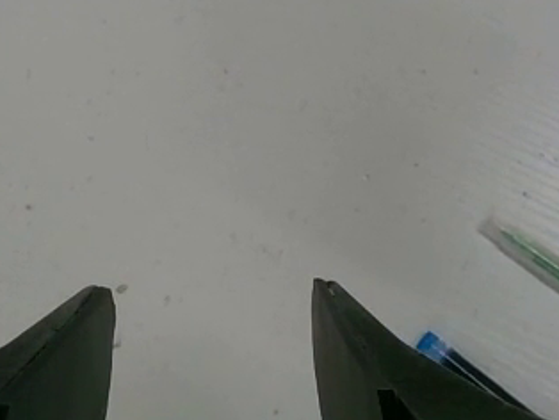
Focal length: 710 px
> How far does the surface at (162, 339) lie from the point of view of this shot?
Approx. 32.0 centimetres
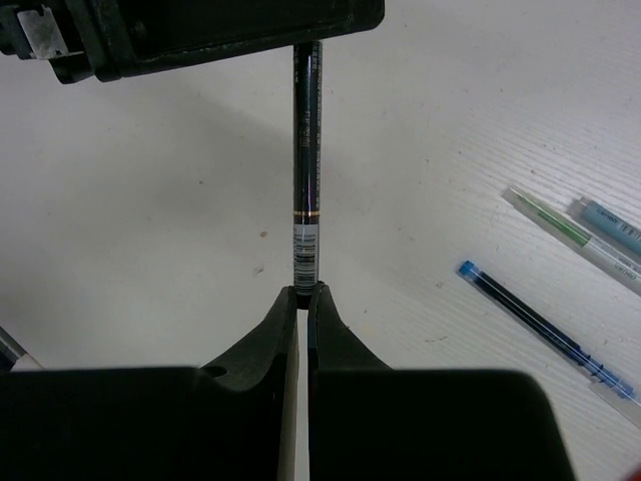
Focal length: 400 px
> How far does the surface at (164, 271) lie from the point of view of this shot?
Approx. 31.6 centimetres
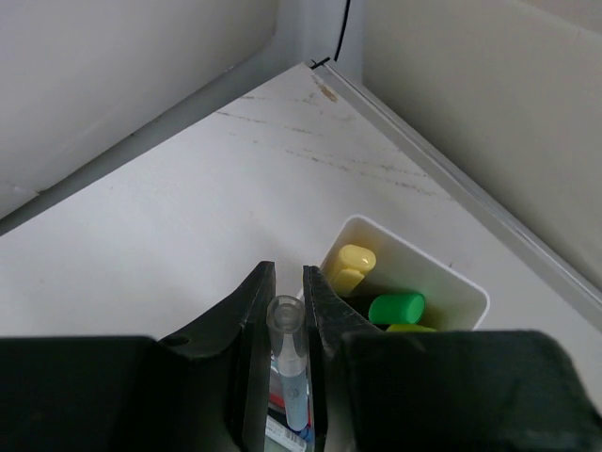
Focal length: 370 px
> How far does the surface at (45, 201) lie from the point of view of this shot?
Approx. 40.8 centimetres
